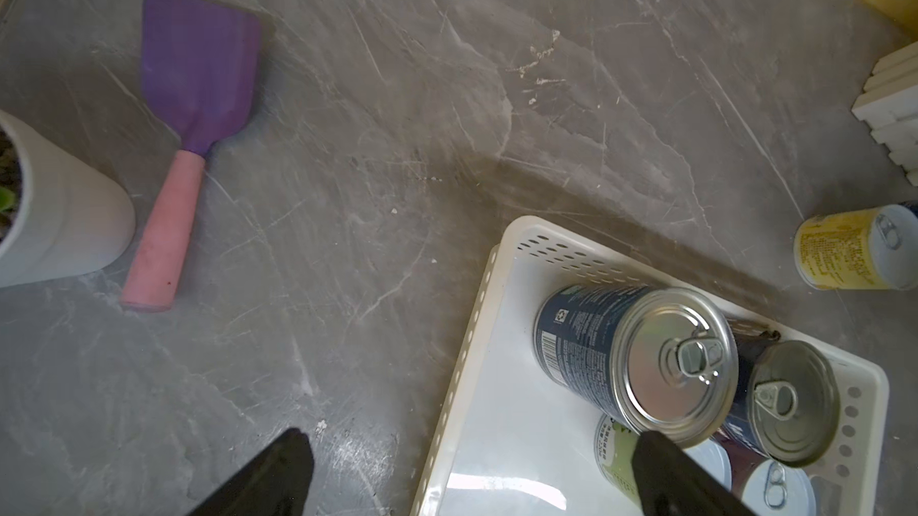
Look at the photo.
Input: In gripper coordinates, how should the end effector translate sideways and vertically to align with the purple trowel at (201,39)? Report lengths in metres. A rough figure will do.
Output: Left: 0.19 metres, up: 0.11 metres
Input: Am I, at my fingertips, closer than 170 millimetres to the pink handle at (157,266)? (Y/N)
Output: N
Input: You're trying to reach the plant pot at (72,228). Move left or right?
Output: Left
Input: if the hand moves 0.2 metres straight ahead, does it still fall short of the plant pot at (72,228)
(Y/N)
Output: N
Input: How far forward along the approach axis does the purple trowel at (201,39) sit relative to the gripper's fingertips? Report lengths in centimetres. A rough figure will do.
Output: 22 centimetres
